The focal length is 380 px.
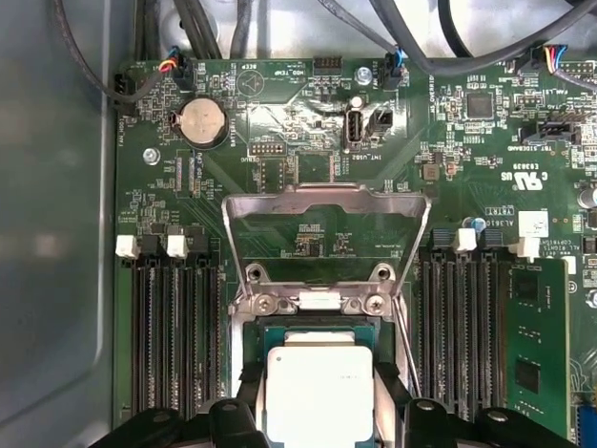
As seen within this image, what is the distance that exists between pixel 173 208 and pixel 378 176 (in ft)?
0.300

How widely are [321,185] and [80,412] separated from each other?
132 millimetres

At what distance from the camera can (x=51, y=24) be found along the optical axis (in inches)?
5.13

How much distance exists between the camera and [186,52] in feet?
0.613

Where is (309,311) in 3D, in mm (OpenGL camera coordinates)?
(5, -37, -160)

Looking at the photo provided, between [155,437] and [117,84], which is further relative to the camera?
[117,84]

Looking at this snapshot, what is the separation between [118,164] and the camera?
0.168 m

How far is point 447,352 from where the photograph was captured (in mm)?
160

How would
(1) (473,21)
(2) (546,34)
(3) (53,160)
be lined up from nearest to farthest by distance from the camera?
1. (3) (53,160)
2. (2) (546,34)
3. (1) (473,21)

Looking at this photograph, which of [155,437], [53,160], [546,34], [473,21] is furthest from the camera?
[473,21]

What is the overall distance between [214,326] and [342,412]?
0.208 ft

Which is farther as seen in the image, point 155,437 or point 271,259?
point 271,259

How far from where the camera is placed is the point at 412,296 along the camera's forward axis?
0.163 metres

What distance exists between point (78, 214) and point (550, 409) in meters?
0.189

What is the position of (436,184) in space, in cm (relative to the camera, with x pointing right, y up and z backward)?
(6.1, 1.7, -16.7)

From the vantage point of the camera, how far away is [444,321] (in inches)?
6.32

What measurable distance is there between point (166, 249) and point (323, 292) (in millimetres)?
67

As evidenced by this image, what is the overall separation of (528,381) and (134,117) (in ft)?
0.643

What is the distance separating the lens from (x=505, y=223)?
0.543 ft

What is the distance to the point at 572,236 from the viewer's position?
165mm

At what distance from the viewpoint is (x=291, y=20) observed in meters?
0.186

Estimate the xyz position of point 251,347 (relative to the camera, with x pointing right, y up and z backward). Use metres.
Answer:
(-0.020, -0.053, -0.161)

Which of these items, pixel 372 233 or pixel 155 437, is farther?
pixel 372 233
